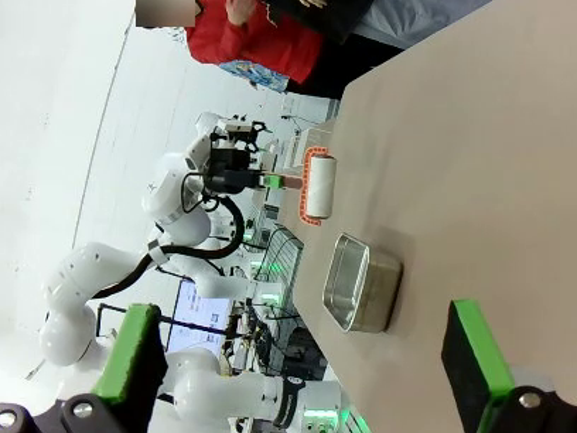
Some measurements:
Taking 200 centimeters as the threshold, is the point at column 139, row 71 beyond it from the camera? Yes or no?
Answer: Yes
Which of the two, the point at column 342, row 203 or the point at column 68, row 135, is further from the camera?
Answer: The point at column 68, row 135
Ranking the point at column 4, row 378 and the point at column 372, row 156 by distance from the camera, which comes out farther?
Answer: The point at column 4, row 378
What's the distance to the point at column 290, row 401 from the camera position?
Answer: 116.8 centimeters
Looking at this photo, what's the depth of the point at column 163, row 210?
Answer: 102.5 centimeters
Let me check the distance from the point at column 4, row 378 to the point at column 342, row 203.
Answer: 406.8 centimeters
